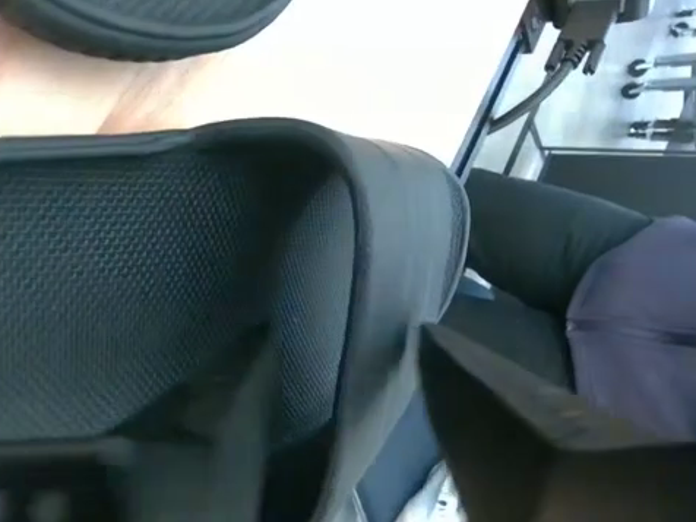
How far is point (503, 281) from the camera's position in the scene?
69.7cm

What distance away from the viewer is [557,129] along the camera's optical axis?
2628mm

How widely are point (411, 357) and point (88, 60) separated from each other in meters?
0.10

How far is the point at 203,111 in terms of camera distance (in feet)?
0.42

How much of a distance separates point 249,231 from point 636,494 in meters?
0.09

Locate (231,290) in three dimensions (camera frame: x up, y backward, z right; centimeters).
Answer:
(-0.7, -12.0, -3.0)

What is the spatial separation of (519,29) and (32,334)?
10.81 inches

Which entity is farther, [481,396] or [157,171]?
[157,171]

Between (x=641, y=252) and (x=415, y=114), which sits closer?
(x=415, y=114)

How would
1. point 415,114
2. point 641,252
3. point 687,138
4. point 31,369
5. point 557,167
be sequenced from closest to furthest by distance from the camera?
point 31,369 → point 415,114 → point 641,252 → point 557,167 → point 687,138

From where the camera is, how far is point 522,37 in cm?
27.0

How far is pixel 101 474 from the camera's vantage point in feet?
0.11

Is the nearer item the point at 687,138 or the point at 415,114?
the point at 415,114

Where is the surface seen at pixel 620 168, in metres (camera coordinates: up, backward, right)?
(0.417, -2.238, 1.227)

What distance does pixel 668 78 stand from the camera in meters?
3.26

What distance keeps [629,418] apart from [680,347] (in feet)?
0.31

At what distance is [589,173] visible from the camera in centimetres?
231.6

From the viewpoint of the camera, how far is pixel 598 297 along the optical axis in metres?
0.59

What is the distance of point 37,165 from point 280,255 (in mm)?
58

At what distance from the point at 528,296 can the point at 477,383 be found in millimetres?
637

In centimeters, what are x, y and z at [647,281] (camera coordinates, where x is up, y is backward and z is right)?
(-2.3, -56.4, 33.9)

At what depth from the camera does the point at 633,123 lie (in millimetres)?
3405

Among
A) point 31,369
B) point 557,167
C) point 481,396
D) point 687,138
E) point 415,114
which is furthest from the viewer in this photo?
point 687,138
